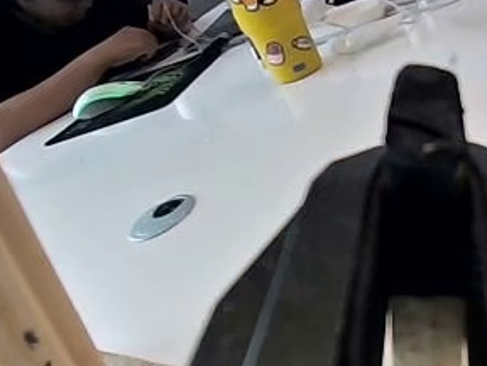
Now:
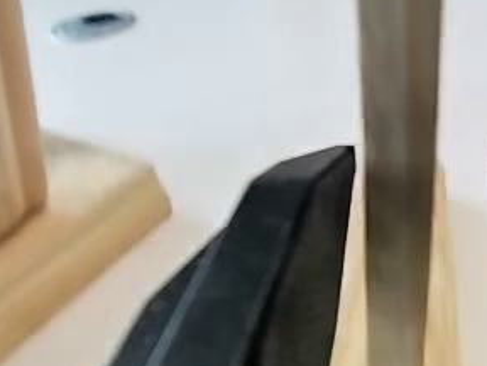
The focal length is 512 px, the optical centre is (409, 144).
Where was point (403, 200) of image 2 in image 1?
moved
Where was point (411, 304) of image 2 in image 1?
moved
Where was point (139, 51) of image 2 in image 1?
[201, 234]
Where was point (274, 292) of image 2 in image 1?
on the gripper
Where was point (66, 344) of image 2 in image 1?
out of view
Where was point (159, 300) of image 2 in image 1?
on the gripper
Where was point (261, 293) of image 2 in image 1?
on the gripper
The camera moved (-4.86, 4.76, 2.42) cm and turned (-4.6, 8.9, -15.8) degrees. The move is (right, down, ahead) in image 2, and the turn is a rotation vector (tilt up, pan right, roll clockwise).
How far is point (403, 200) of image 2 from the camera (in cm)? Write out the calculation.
Match in image 1: it moved, so can't triangulate
Depth: about 7.4 cm
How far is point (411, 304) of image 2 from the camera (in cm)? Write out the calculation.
Match in image 1: it moved, so can't triangulate
Depth: about 8.2 cm
